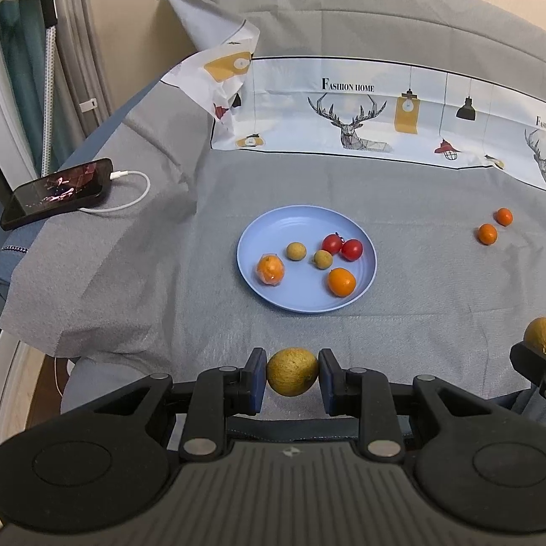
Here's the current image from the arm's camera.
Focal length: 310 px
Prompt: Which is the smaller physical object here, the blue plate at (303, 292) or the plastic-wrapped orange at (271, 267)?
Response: The plastic-wrapped orange.

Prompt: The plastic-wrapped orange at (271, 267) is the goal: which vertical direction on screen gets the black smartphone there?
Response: Down.

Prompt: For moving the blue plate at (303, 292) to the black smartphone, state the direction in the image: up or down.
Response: Up.

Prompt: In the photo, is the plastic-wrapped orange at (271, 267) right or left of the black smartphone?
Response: Right.

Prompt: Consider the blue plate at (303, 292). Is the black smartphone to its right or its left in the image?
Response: Left.

